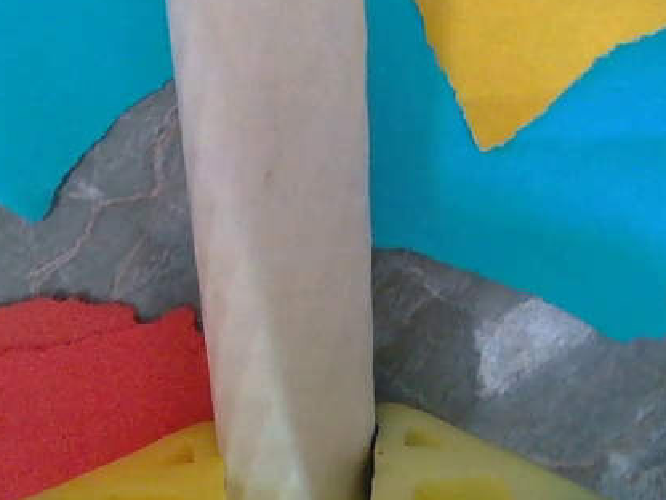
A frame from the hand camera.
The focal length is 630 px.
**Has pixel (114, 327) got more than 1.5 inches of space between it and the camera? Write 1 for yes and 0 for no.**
1

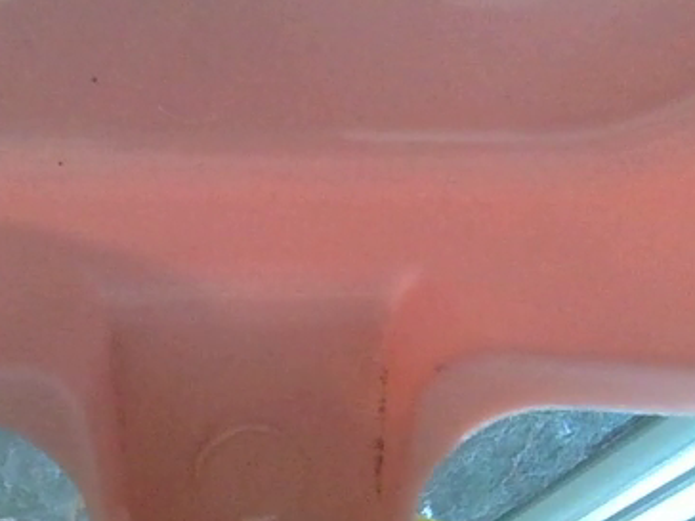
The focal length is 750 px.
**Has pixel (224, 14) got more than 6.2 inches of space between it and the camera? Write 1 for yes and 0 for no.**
0

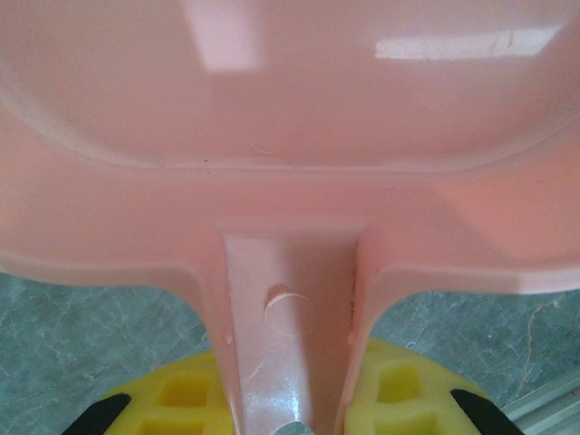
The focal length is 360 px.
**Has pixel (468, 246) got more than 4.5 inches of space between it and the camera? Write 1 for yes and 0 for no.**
0

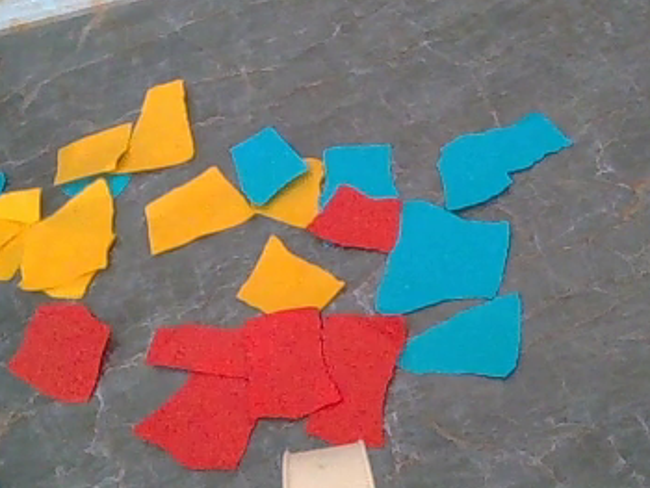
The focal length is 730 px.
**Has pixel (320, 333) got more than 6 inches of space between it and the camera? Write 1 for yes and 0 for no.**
1

